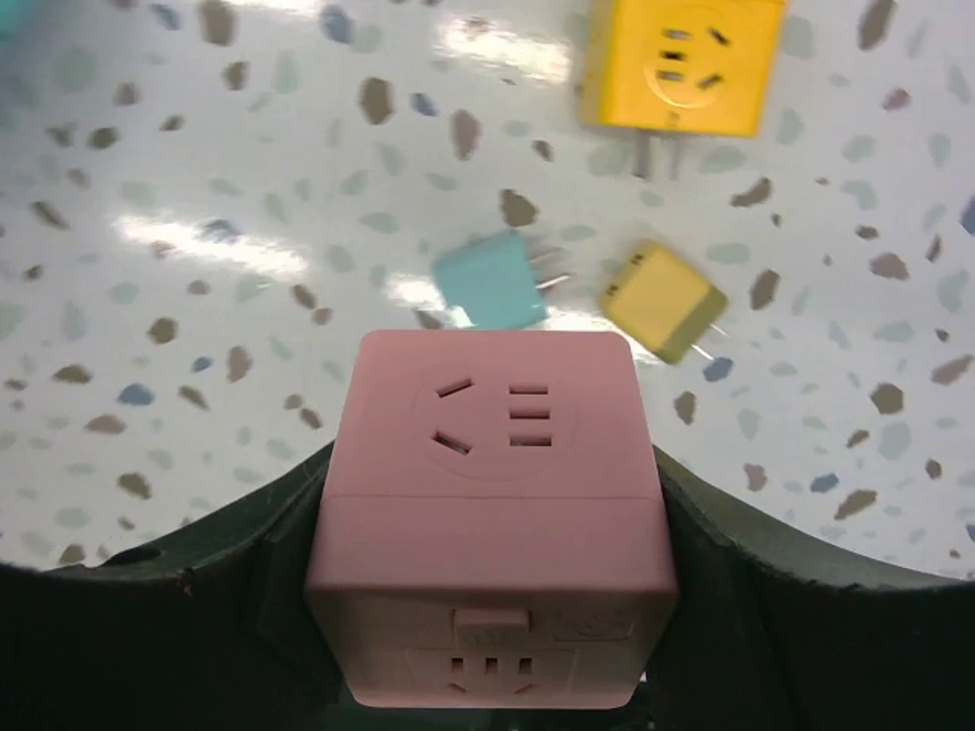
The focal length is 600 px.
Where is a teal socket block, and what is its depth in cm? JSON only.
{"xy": [485, 280], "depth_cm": 26.6}
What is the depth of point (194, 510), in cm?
34.1
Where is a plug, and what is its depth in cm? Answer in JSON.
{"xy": [492, 564], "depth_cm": 9.2}
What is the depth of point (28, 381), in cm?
30.9
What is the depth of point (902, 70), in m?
0.258
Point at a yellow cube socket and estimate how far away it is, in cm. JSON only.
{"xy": [661, 303], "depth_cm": 27.0}
